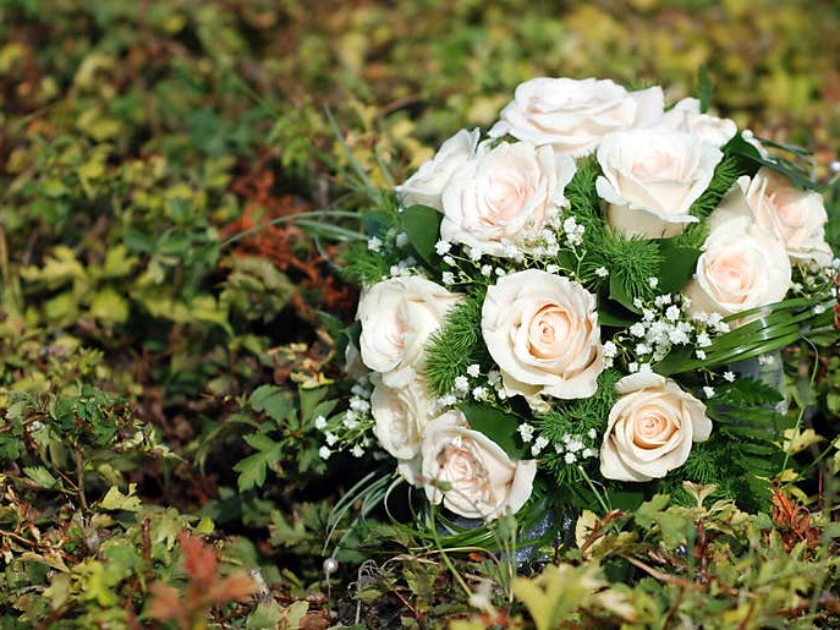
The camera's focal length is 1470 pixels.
* **the wedding bouquet at (586, 305) to the white rose at (576, 113) dist (cm):** 10.7
* **the white rose at (576, 113) camera range (cm):** 71.7
* **measured depth of the wedding bouquet (cm):** 67.2
* **the surface at (571, 226) distance from viewpoint (cm):** 68.5
* **the surface at (435, 578) range from camera (cm):** 70.4
